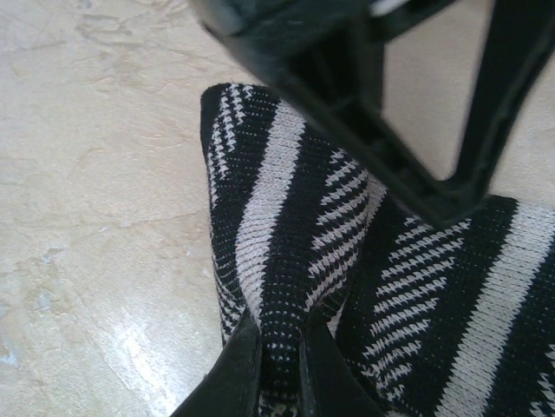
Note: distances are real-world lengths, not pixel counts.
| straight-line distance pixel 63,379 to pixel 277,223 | 10.2 cm |
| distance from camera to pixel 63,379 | 12.1 cm |
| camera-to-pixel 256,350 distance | 6.6 cm |
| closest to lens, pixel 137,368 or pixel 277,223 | pixel 277,223 |
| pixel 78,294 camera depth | 13.4 cm |
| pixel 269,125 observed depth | 10.0 cm |
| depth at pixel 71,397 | 11.9 cm |
